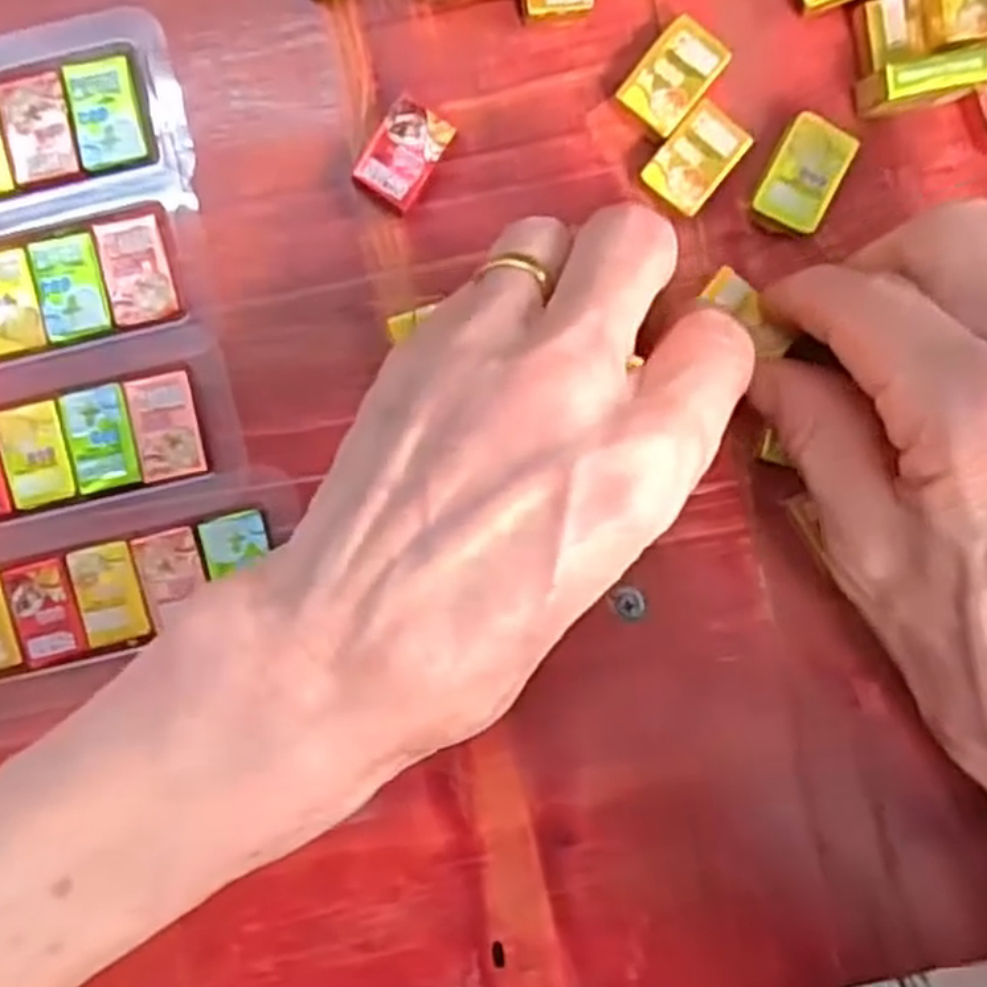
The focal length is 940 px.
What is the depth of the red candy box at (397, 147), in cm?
23.2
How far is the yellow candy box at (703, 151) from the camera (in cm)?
23.1
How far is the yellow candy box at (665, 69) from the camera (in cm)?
22.9
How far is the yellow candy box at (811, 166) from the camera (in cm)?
23.1
